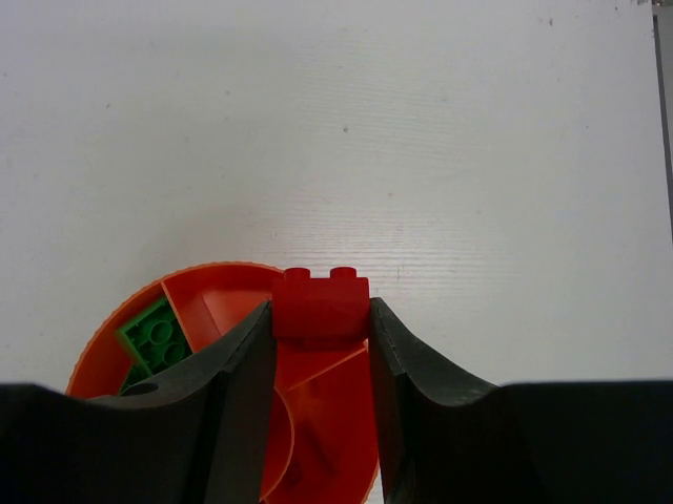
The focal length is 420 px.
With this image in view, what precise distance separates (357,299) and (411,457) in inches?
2.99

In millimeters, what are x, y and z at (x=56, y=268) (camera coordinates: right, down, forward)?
(-194, 9, 283)

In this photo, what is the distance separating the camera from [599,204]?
0.325 m

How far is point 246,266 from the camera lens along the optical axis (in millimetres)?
201

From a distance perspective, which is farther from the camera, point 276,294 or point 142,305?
point 142,305

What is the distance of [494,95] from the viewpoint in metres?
0.330

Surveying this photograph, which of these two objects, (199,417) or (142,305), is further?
(142,305)

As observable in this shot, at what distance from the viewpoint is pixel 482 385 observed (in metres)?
0.074

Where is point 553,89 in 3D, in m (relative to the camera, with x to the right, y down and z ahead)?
(0.175, -0.135, 0.336)

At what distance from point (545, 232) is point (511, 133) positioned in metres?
0.082

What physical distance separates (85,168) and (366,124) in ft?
0.677

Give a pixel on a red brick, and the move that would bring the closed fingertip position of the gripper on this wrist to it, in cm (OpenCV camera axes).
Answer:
[321,305], offset (0.0, -0.3, -1.5)

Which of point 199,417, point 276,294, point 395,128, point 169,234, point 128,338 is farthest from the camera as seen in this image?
point 395,128

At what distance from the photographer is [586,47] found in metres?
0.344

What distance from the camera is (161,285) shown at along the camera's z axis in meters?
0.195

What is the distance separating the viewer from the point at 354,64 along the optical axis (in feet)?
1.059

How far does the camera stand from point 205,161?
30.2cm

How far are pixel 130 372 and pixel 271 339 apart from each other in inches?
5.26
